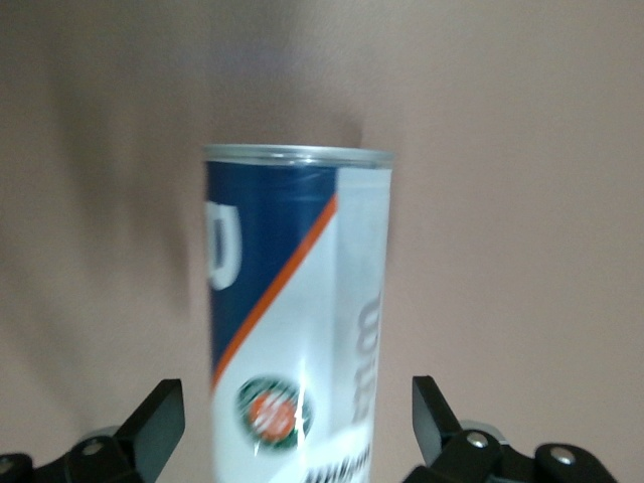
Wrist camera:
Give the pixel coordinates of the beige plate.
no beige plate visible
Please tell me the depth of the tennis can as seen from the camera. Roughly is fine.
12 cm
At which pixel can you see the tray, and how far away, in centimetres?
can't see any tray
